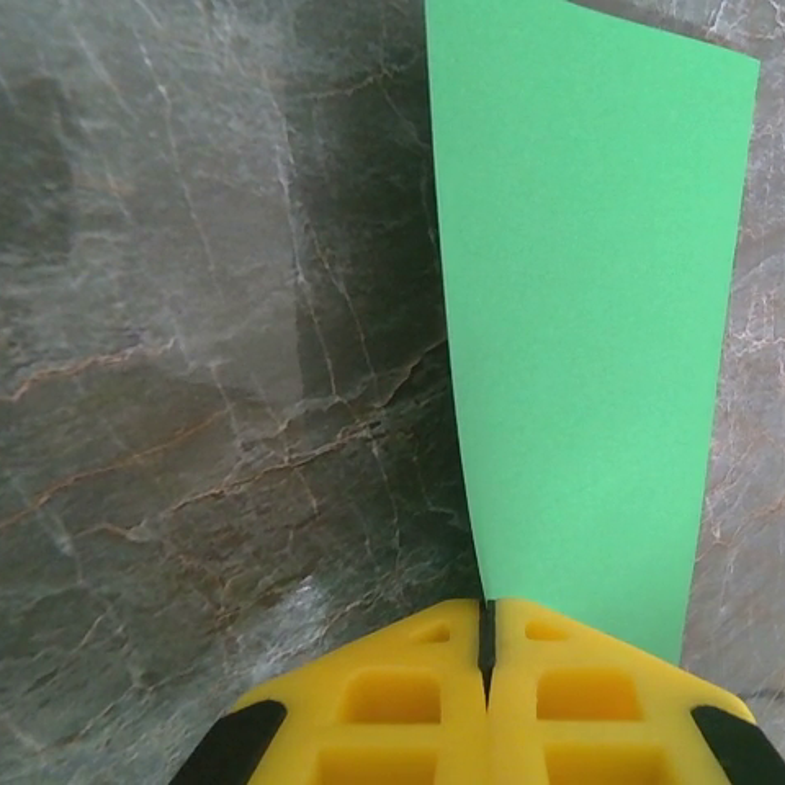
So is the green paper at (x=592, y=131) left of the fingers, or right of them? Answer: right
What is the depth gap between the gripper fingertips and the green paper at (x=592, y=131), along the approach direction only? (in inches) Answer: 1.7 inches
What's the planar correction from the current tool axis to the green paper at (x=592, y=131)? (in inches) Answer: right by 0.7 inches, up by 2.6 inches
